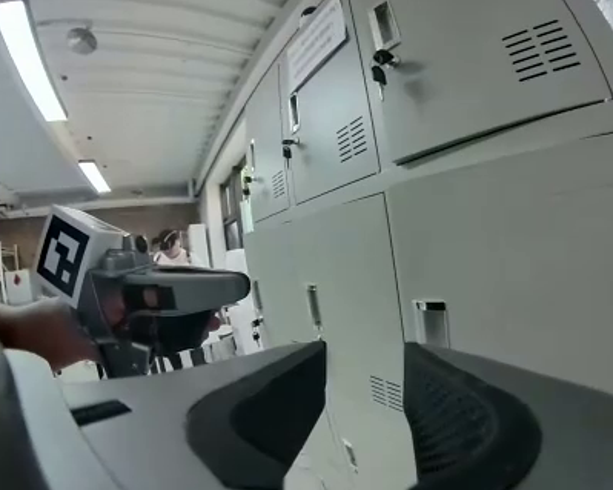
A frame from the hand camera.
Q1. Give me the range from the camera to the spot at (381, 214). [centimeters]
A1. about 32.4 centimeters

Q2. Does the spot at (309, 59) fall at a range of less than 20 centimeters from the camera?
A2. no

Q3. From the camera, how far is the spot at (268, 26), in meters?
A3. about 1.360 meters

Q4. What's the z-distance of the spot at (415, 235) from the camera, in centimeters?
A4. about 26.8 centimeters

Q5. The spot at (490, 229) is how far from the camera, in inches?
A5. about 7.3 inches

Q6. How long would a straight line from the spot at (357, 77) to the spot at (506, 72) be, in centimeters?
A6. about 24.3 centimeters

